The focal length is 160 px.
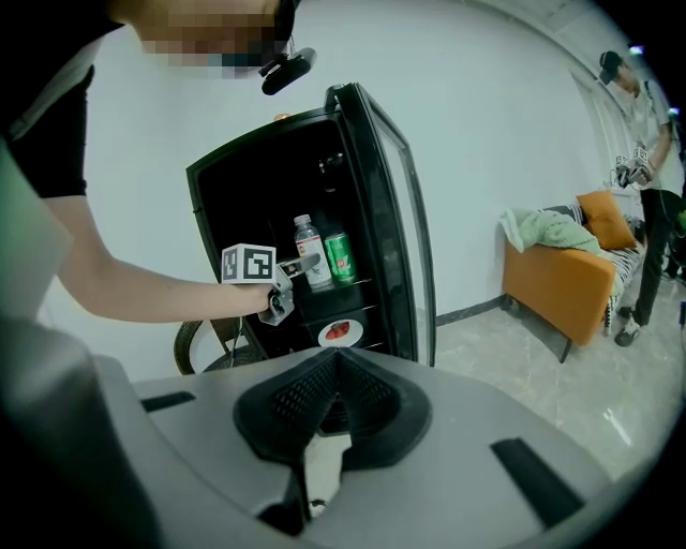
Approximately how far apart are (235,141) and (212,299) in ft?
1.01

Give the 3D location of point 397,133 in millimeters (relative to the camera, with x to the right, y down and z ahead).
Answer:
(157, -375, 353)

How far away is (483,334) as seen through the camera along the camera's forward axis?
79.5cm

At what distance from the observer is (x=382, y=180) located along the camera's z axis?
23.4cm

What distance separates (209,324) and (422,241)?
1110 millimetres

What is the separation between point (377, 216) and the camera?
262 mm

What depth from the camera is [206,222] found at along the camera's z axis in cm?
29.7

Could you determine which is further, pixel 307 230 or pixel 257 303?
pixel 307 230

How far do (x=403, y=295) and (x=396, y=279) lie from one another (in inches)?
1.34

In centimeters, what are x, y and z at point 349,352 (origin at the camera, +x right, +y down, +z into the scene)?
(0.7, 5.3, 9.9)

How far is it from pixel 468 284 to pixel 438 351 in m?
0.45

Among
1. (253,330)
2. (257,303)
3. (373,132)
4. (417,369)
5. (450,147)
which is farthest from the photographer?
(450,147)

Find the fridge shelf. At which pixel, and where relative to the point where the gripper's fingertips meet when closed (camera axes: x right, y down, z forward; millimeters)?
(349, 286), offset (31, -14, 279)

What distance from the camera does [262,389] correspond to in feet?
0.19

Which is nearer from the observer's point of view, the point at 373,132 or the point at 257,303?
the point at 373,132

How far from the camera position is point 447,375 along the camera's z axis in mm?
65

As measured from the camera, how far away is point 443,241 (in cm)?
80.4

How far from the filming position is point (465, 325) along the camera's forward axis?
0.90 metres
